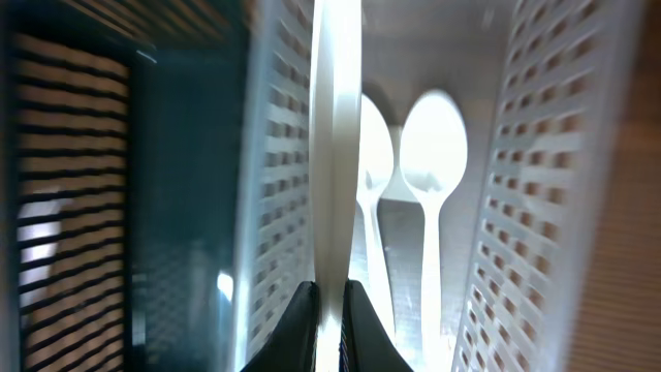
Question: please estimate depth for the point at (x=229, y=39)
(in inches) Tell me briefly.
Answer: 8.3 inches from the camera.

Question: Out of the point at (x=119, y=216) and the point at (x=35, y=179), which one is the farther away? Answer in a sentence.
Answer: The point at (x=119, y=216) is deeper.

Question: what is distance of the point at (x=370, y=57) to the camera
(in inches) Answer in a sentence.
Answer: The camera is 8.0 inches from the point at (x=370, y=57).

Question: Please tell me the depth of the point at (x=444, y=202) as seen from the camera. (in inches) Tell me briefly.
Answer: 8.0 inches, roughly.

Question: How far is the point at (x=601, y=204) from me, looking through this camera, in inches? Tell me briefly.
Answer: About 7.6 inches from the camera.

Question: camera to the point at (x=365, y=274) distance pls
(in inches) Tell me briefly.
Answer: Depth: 8.4 inches.

